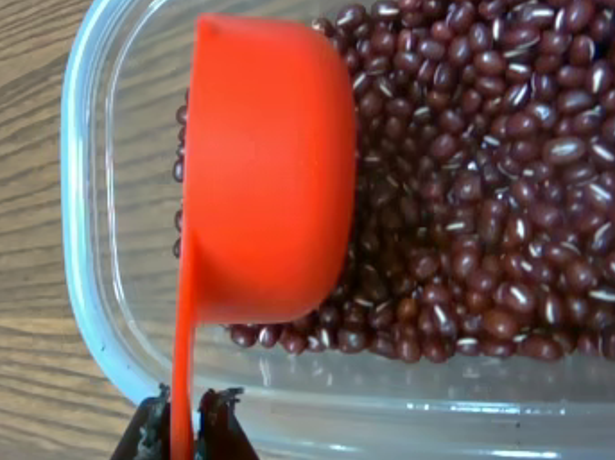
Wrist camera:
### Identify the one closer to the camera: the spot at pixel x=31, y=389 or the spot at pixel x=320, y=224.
spot at pixel x=320, y=224

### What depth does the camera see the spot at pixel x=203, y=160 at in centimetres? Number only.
9.1

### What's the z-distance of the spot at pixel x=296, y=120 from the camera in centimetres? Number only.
9.6

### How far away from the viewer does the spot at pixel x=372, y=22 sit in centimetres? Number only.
15.8

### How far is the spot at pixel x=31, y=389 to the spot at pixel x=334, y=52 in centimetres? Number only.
20.5

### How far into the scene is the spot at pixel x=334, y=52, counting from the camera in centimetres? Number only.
10.9

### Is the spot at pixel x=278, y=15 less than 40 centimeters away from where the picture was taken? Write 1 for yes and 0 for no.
1

